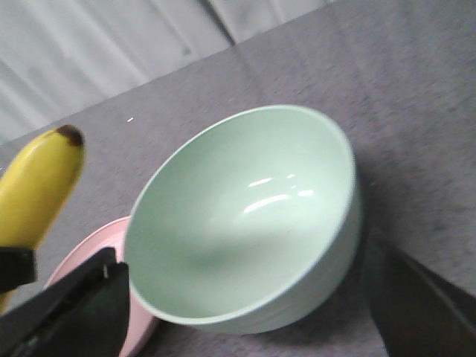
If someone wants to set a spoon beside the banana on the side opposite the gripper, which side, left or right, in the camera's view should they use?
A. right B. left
B. left
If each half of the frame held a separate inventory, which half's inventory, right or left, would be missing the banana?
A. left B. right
B. right
